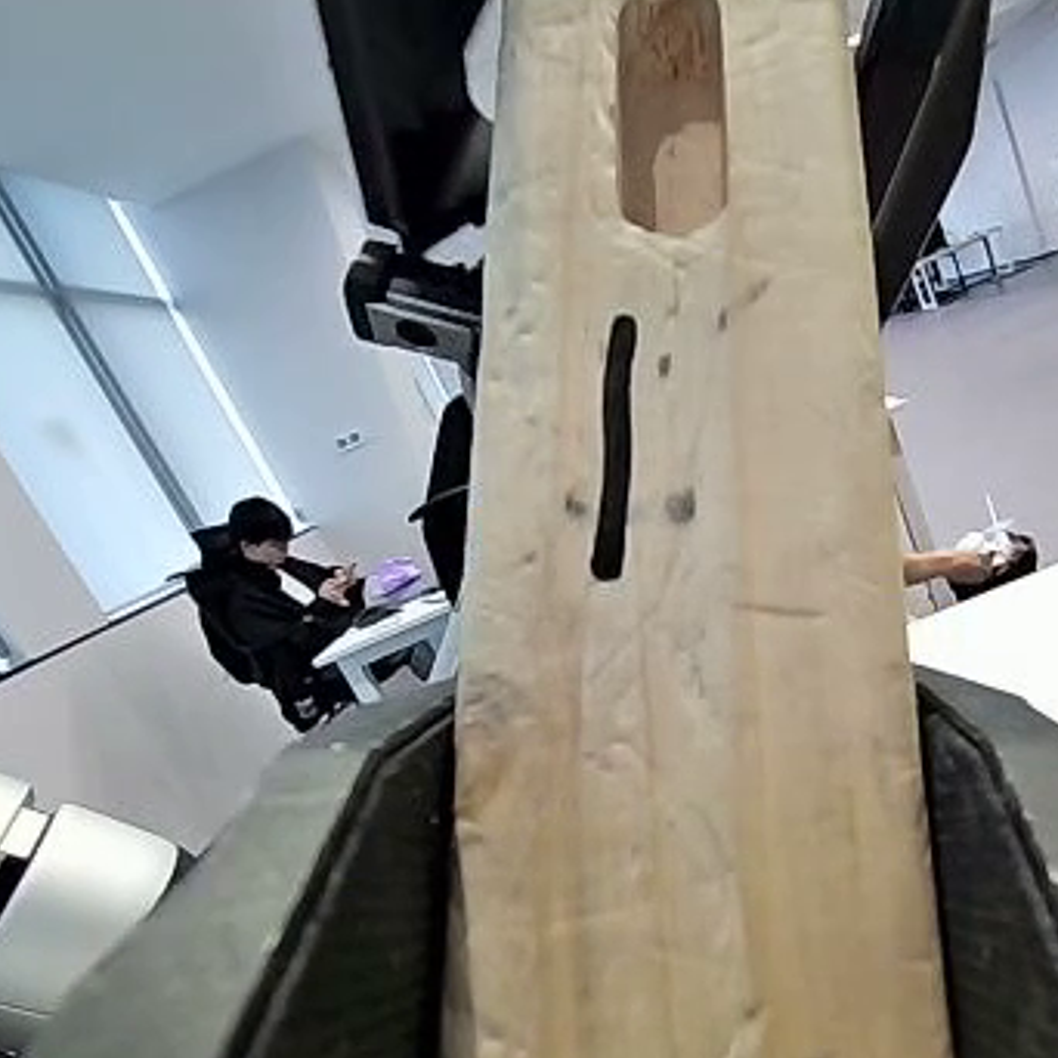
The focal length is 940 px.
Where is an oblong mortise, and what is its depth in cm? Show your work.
Location: (669, 66)
Edges: (620, 103), (722, 103)
Size in pixels = 722 - 620 = 102 px
Physical size ≈ 1.0 cm
Distance = focal length * physical size / size in pixels = 940 * 1.0 / 102 = 9.2 cm
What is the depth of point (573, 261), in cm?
8.6
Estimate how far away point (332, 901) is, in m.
0.06
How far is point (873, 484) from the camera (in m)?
0.08
